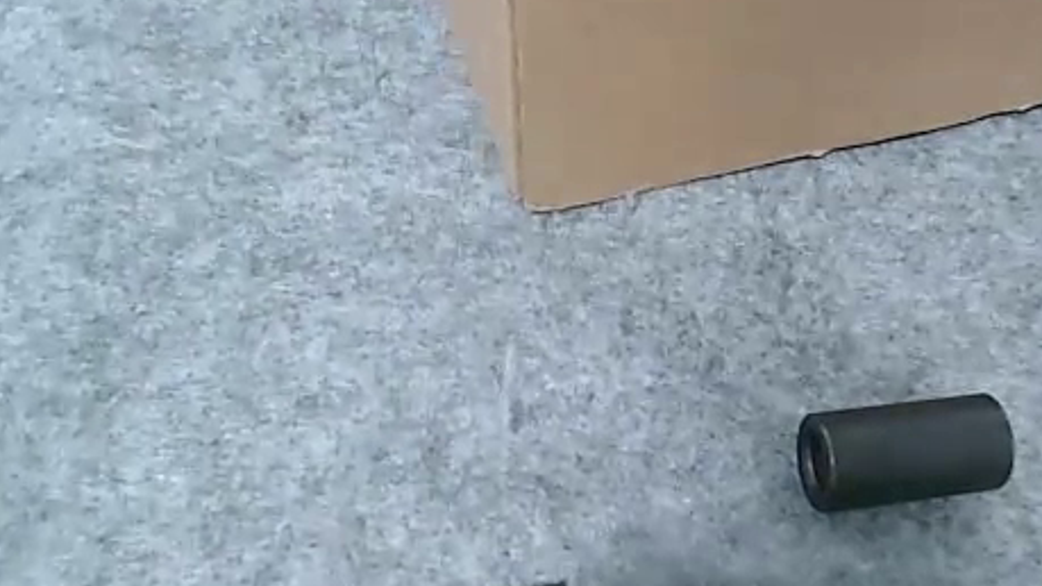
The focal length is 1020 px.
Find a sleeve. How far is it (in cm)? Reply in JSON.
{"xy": [904, 450], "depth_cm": 17.8}
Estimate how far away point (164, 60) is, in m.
0.226
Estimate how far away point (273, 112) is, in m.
0.222
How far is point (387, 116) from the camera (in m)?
0.224
